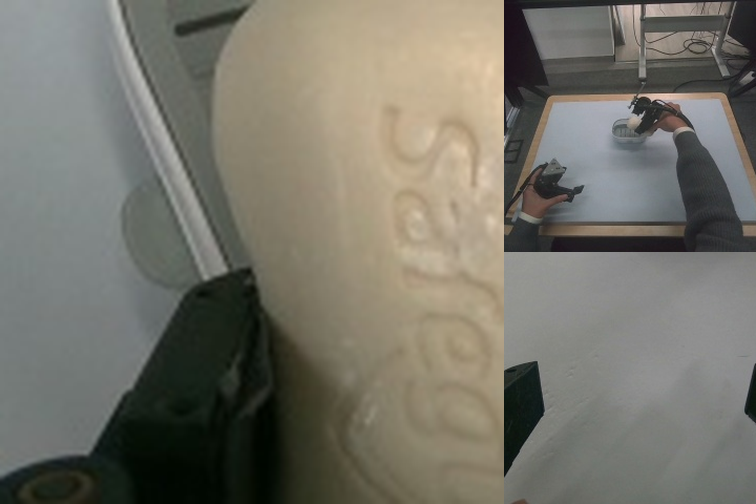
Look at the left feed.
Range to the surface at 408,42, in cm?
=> 8.0 cm
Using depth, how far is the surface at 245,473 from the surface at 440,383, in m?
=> 0.019 m
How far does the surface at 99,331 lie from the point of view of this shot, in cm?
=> 19.0 cm
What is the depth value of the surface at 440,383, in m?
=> 0.078 m
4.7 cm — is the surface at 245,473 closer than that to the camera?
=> No
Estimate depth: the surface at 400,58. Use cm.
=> 7.9 cm
